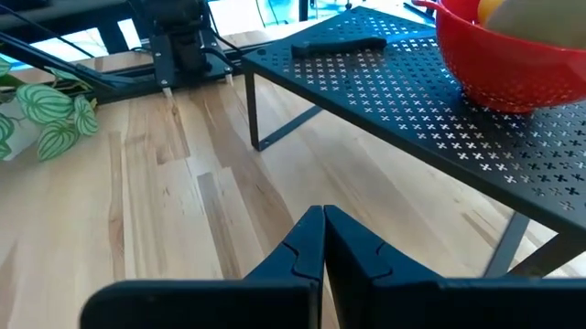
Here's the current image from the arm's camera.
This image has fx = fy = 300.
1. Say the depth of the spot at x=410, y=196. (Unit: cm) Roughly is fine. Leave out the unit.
36
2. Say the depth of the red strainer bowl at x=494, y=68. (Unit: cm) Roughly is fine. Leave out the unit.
20
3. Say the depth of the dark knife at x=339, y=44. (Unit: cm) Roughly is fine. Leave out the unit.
32
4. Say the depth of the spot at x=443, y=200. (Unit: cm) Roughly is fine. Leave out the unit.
36
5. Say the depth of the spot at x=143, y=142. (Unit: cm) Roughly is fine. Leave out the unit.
43
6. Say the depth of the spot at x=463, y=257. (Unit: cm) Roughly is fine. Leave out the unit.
31
